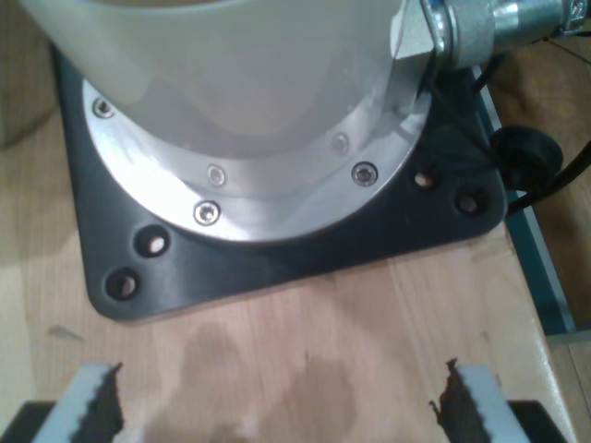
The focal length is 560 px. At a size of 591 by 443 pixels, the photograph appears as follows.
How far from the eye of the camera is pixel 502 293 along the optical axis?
0.19m

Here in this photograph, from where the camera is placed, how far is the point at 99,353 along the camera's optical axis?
194 millimetres

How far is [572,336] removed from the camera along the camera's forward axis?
0.72 m

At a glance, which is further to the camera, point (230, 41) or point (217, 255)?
point (217, 255)

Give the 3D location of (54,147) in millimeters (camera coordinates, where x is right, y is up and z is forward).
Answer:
(-91, 30, 213)

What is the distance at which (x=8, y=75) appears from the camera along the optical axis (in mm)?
222

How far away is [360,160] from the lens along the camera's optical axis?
18.7 cm

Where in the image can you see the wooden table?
(305, 342)

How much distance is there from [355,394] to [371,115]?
0.298ft

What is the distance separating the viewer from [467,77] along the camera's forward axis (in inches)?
8.14

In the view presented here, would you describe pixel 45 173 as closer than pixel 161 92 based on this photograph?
No

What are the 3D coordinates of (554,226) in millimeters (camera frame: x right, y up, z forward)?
(420, -1, 926)

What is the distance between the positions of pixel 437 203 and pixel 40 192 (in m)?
0.14

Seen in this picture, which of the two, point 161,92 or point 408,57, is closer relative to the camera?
point 161,92

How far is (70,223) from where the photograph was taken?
0.20 m

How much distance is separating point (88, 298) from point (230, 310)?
50 millimetres

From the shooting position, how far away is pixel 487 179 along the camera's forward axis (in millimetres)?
196

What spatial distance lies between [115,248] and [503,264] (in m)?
0.13
